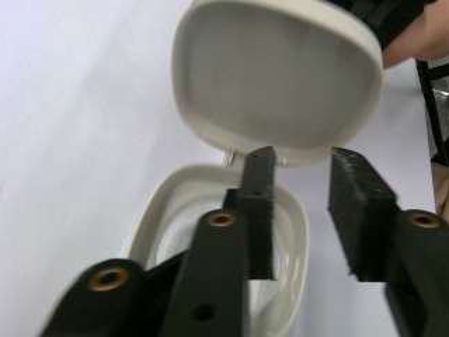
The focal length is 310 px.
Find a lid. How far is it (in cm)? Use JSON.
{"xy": [277, 59], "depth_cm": 10.6}
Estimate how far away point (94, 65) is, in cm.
26.5
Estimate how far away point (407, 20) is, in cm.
14.6
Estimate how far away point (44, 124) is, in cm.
23.4
